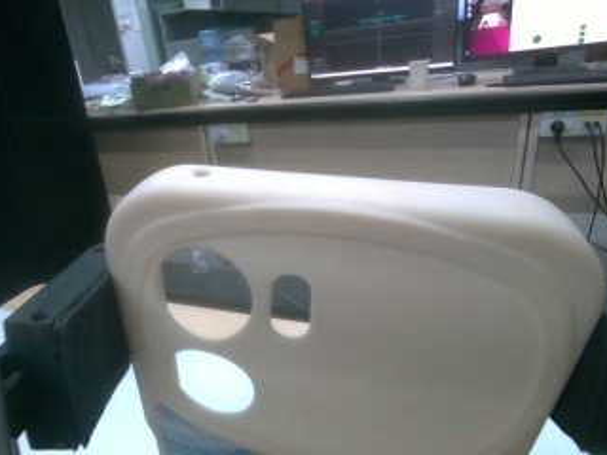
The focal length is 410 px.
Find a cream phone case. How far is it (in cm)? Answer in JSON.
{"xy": [403, 313], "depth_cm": 7.0}
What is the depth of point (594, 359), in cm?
6.9
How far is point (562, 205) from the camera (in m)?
1.358
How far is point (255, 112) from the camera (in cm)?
158.2
